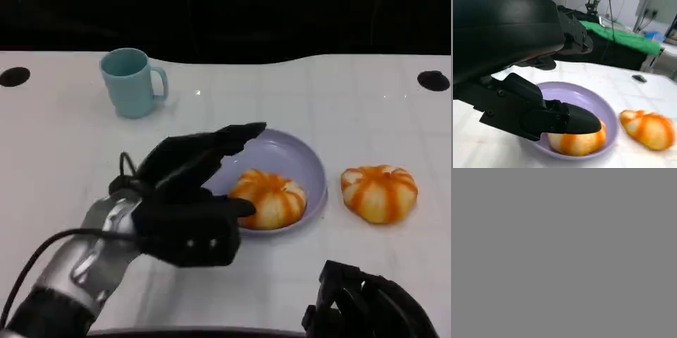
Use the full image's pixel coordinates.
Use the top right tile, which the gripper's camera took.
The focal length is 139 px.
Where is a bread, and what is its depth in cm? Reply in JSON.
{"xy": [575, 141], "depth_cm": 19.4}
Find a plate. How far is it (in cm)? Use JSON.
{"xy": [572, 96], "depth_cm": 34.3}
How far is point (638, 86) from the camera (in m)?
0.484
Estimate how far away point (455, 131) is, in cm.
21.2
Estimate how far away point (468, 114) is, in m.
0.244
